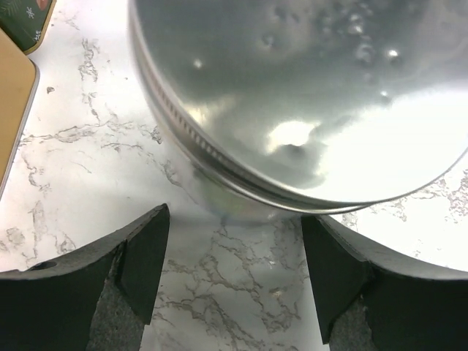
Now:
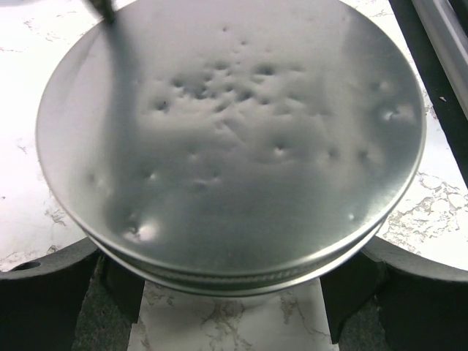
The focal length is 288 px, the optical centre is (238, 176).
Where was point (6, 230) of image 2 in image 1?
[125, 104]
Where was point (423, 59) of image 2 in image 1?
out of view
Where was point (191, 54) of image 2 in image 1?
out of view
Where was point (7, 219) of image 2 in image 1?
[127, 95]
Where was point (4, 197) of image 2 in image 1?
[126, 78]
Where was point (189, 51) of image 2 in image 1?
out of view
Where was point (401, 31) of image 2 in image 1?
out of view
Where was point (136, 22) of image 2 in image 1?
out of view
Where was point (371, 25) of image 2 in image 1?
out of view
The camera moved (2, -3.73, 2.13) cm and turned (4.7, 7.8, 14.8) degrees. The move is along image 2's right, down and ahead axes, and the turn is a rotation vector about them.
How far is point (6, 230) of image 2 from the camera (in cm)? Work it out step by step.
In image 1: (125, 104)
Lens distortion: small
Corrected for the turn = (125, 104) rotated by (-4.7, -7.8, -14.8) degrees = (66, 162)
Parallax in y = 162 - 230 = -68 px
Pixels from centre = 162 - 176 = -14 px
Depth = (focal length · move down - pixels from centre · move ahead) / parallax = (288 · (-3.73) - (-14) · 2.13) / (-68) = (-1074.24 - (-29.82)) / (-68) = -1044.42 / (-68) = 15.4 cm
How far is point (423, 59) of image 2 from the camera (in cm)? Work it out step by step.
In image 1: out of view, so can't triangulate
Depth ≈ 22.8 cm
